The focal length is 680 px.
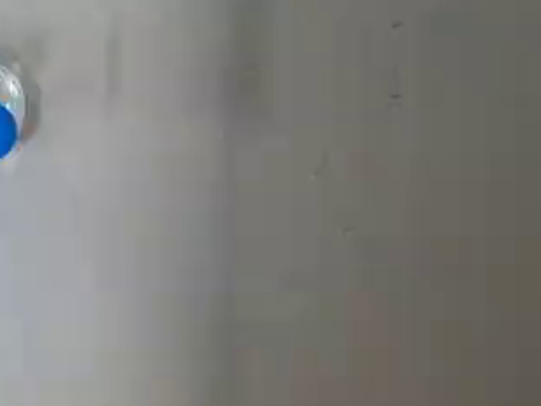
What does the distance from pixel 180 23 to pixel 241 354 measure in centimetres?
28.5

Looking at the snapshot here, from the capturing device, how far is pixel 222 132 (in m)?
0.578

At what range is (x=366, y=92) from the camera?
0.572 m

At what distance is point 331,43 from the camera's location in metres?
0.569

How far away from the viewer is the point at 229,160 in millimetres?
579

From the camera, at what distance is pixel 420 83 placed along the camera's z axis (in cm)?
57.0

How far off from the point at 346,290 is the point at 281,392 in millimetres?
109

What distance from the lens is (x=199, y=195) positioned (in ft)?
1.911

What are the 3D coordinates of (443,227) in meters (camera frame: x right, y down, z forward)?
(0.147, 0.022, 0.580)

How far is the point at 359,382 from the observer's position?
59.4cm

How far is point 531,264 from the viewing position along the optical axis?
582mm

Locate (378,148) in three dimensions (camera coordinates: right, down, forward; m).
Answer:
(0.090, -0.044, 0.575)

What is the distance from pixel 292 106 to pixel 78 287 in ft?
0.796

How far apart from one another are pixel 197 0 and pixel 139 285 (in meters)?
0.243

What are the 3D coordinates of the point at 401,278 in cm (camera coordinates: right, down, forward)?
(11.3, 6.6, 58.5)

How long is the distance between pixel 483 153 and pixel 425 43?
0.337 ft

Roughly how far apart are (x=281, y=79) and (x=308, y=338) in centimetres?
22.2

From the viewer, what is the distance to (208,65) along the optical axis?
0.573 metres
